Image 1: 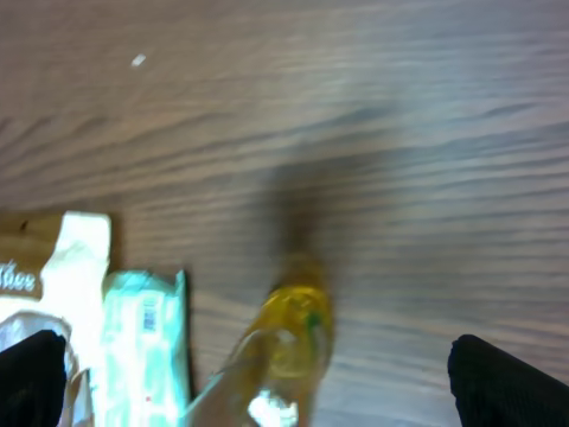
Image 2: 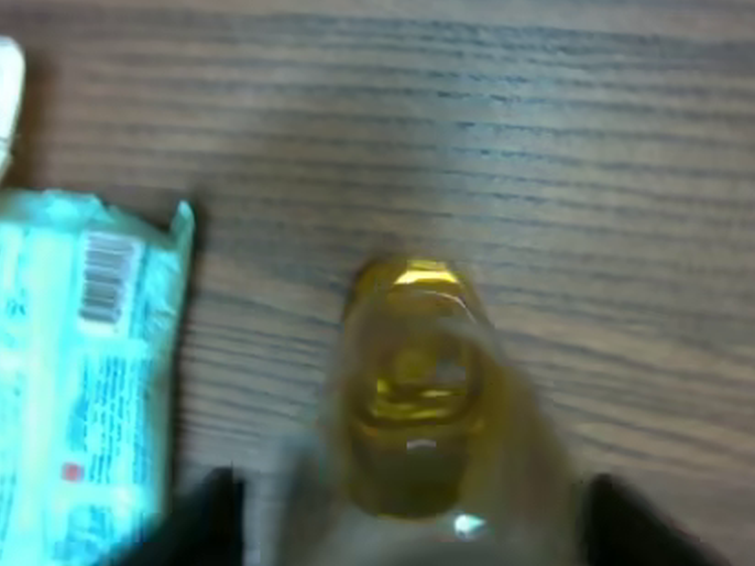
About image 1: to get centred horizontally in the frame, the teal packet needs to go right.
